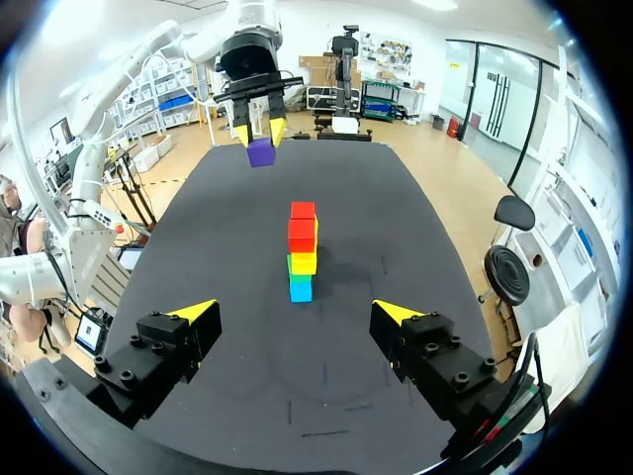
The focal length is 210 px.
**Estimate how far from the lens the spot at pixel column 418, row 77 is. Use cm. Digits only.**
312.9

**I'd like to know the distance between the spot at pixel column 404, row 84 and the spot at pixel column 394, row 172. Use cm. Digits only.**
440.1

**Please compute the straight-line distance between the spot at pixel column 156, row 237 and the spot at pixel column 292, row 127. Use cm. Digits only.**
304.1

**How much more distant than the spot at pixel column 238, row 204 is the spot at pixel column 404, row 84 in cm? Digits only.**
279.7

**Compared to the spot at pixel column 224, row 347, how much farther from the lens is the spot at pixel column 156, row 237 in cm? Digits only.**
14.4

